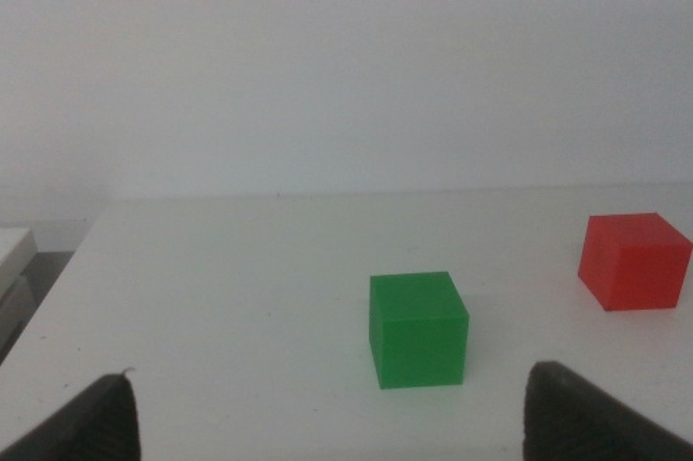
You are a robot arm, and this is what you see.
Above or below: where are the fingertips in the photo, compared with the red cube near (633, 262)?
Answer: below
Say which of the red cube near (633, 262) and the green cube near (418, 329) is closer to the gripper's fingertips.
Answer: green cube
